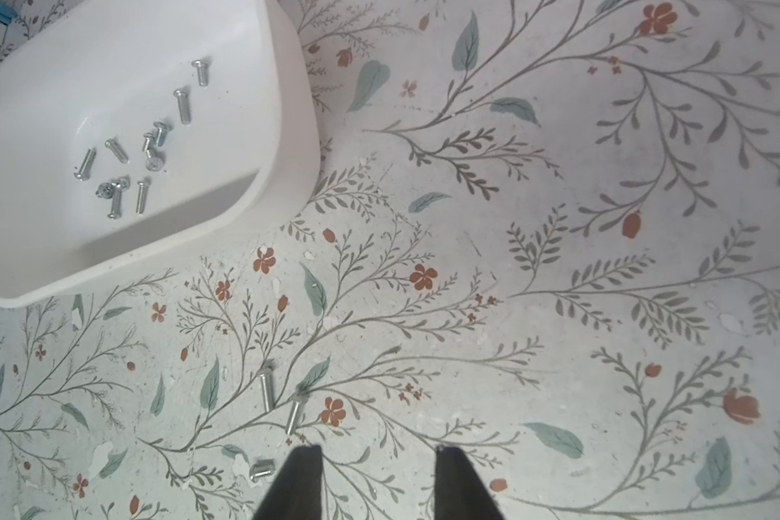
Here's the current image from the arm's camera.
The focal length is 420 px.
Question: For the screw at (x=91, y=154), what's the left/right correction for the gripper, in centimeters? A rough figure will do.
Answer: For the screw at (x=91, y=154): 23cm to the left.

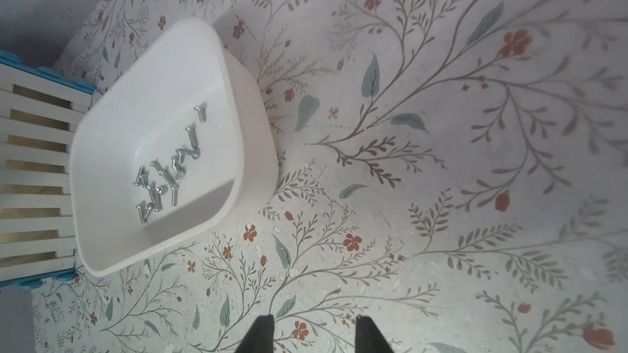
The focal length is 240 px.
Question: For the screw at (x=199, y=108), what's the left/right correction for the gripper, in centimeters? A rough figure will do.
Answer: For the screw at (x=199, y=108): 13cm to the left.

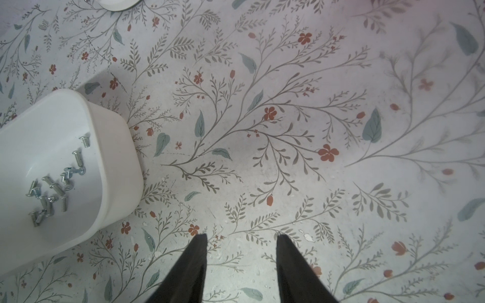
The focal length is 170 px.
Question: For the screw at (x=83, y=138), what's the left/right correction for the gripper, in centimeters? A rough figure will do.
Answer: For the screw at (x=83, y=138): 24cm to the left.

